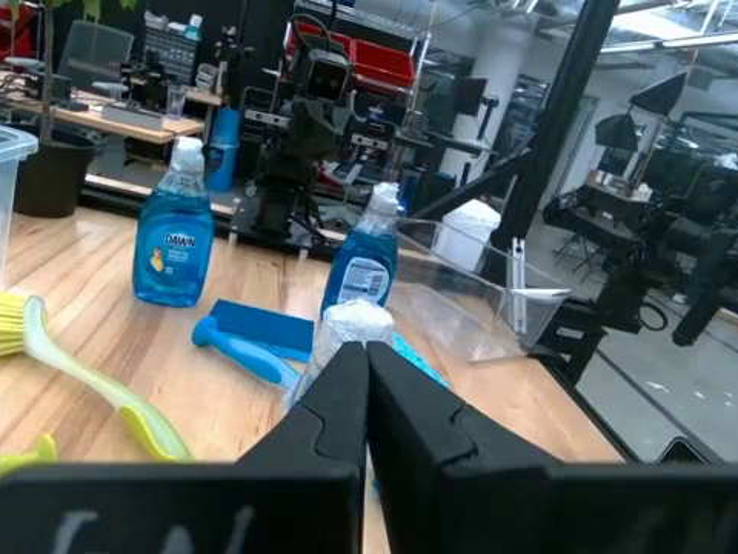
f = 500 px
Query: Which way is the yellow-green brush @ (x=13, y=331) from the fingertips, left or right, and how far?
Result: 0.236 meters to the left, more or less.
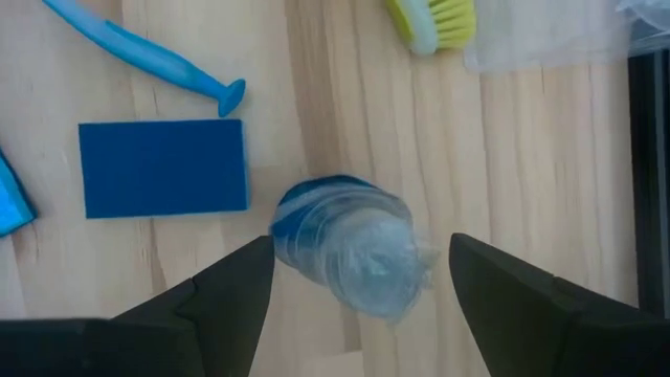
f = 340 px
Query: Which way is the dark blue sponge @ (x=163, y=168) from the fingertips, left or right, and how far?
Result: 0.124 meters to the left, more or less.
